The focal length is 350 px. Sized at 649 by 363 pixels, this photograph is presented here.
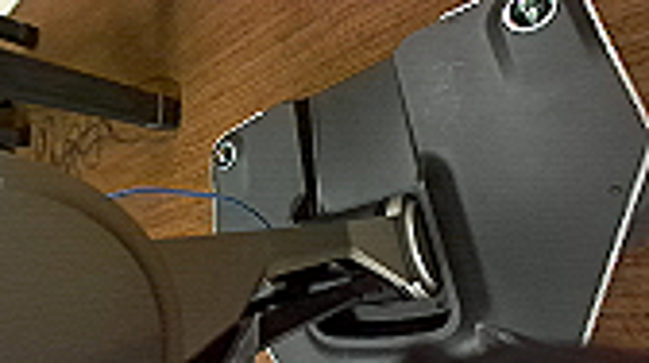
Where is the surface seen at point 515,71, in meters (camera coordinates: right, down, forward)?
(0.238, -0.137, 0.434)

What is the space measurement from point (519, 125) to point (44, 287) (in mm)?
464

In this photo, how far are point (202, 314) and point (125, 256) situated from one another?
0.213 feet

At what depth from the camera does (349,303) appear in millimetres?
316

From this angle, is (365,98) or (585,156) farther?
(365,98)

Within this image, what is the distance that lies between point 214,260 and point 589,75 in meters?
0.439

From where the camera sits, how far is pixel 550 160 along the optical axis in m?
0.402

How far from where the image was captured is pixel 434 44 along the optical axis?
494 millimetres

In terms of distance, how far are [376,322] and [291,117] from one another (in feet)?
1.214

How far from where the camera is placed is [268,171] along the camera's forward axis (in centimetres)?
63.8

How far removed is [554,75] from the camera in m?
0.410

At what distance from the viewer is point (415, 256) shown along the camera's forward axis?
0.379 m

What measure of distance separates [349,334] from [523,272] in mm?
242

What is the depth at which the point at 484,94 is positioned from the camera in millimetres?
449

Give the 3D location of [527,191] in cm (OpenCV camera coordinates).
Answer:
(23.8, 1.2, 40.9)

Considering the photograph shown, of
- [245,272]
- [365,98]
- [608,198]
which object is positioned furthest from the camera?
[365,98]

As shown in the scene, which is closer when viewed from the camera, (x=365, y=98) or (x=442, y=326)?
(x=442, y=326)

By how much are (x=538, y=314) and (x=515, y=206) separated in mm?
121

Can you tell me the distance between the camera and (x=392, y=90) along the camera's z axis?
0.571m

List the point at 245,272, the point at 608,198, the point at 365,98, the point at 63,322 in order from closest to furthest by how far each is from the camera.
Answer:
the point at 63,322
the point at 245,272
the point at 608,198
the point at 365,98

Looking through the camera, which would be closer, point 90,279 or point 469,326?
point 90,279

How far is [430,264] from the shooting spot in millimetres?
397

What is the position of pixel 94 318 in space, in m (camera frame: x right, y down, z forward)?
(-0.077, 0.046, 0.117)
